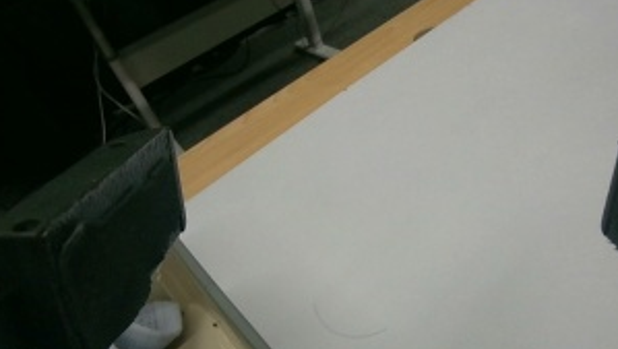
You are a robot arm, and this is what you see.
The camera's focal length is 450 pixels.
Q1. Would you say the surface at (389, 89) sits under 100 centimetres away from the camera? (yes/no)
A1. yes

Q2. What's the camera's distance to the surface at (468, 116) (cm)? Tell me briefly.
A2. Roughly 35.7 centimetres.

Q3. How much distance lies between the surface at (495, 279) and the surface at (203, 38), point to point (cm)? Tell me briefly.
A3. About 165.4 centimetres.

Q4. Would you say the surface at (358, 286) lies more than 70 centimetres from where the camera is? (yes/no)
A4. no

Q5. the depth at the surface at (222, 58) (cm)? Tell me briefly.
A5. About 219.5 centimetres.

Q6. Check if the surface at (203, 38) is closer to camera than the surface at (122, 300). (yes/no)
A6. no

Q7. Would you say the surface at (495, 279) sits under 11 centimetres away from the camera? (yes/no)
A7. no

